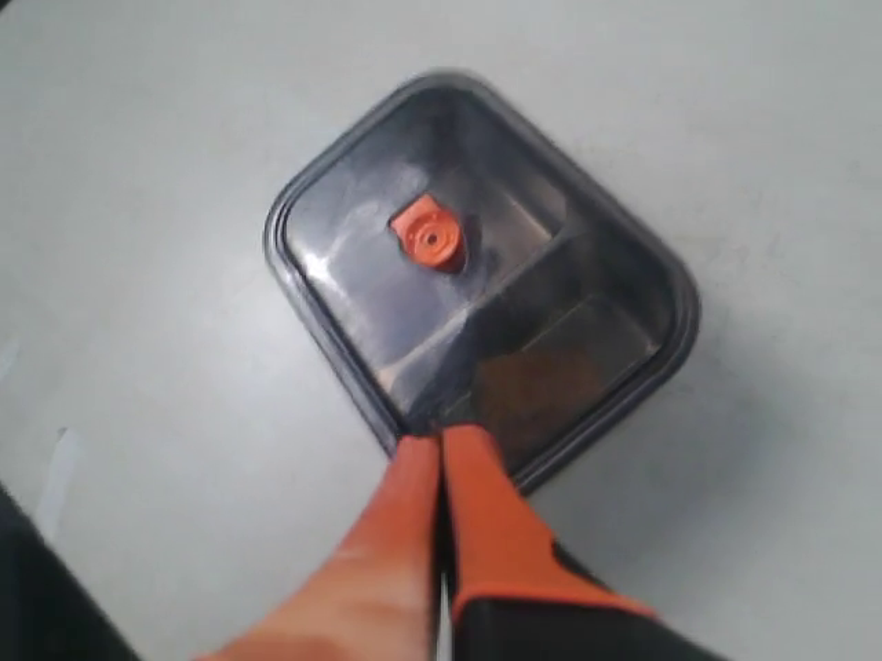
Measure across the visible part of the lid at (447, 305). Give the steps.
Actual size ~ 15.6 cm
Edges: (350, 390), (592, 181)
Apparent size = sqrt((592 - 350)**2 + (390 - 181)**2) = 320 px
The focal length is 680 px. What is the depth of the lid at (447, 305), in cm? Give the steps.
Distance from the camera = focal length * actual size / apparent size = 680 * 15.6 / 320 = 33.1 cm
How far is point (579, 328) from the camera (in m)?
0.35
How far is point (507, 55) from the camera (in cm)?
47.7
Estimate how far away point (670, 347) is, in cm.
28.9
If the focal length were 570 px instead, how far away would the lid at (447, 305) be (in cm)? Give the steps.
Distance from the camera = focal length * actual size / apparent size = 570 * 15.6 / 320 = 27.8 cm
